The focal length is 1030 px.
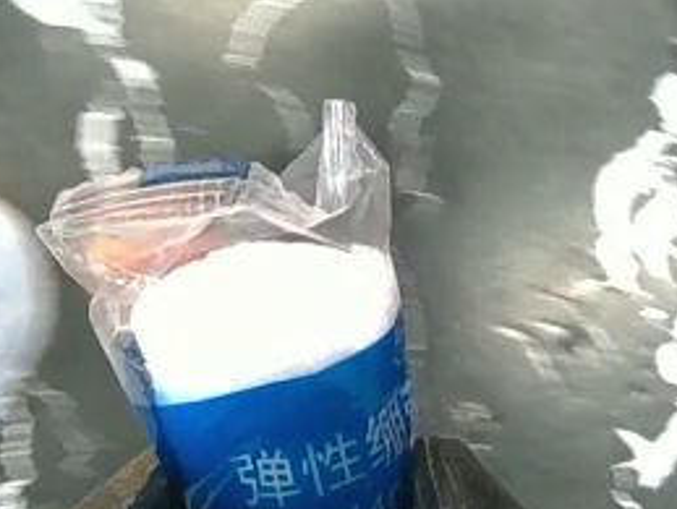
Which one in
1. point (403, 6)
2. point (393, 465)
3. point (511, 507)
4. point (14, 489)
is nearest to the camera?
point (511, 507)

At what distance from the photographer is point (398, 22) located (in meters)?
0.20

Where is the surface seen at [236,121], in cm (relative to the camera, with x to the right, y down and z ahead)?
(-2.0, -2.6, 20.4)

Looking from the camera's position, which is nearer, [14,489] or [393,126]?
[393,126]

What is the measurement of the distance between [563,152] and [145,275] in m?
0.10

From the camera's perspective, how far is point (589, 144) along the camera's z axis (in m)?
0.20

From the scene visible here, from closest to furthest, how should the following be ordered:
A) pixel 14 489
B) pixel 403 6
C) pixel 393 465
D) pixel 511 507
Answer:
1. pixel 511 507
2. pixel 393 465
3. pixel 403 6
4. pixel 14 489

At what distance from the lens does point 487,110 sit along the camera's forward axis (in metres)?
0.20

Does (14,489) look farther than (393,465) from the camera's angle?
Yes

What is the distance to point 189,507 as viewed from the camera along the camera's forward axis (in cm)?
12.9

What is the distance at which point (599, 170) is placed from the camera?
0.667 ft

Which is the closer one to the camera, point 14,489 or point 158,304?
point 158,304

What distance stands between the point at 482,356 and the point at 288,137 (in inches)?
2.35

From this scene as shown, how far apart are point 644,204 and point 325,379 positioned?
106 mm

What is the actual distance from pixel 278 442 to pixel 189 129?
0.10 m

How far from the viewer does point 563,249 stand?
8.15 inches

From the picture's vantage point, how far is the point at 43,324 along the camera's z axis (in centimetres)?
21.4

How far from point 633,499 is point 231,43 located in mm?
127

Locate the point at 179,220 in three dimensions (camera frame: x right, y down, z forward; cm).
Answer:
(-2.0, -0.4, 13.2)

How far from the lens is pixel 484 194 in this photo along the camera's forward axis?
205mm

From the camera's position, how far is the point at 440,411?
215 mm

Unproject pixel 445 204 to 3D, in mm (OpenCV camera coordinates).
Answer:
(21, -10, 206)

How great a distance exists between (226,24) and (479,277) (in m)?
0.07
